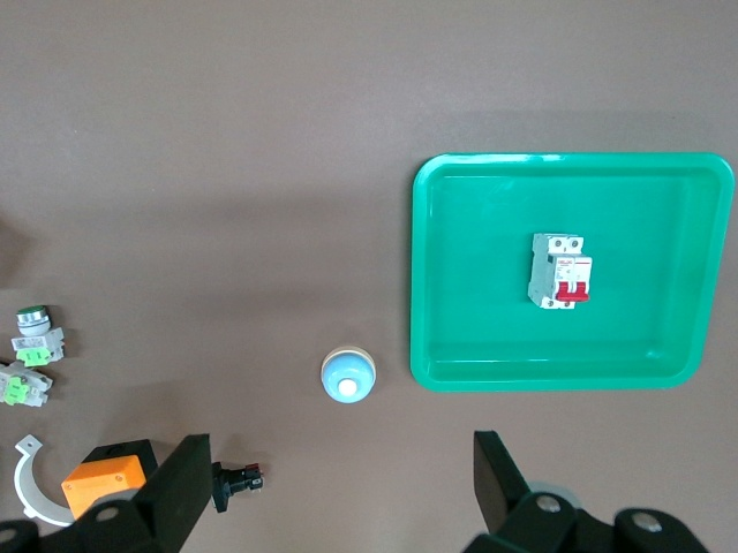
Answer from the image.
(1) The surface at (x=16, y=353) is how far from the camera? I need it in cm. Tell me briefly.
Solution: That's 48.9 centimeters.
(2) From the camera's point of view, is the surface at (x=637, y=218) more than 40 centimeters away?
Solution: yes
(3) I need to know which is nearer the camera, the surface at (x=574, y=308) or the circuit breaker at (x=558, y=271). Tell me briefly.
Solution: It looks like the circuit breaker at (x=558, y=271) is nearer.
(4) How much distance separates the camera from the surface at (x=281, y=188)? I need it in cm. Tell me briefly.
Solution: Roughly 47.8 centimeters from the viewpoint.
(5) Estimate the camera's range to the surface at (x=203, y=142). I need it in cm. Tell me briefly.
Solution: About 46.4 centimeters from the camera.
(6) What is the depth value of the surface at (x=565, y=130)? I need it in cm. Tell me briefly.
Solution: I'd say 46.6 centimeters.
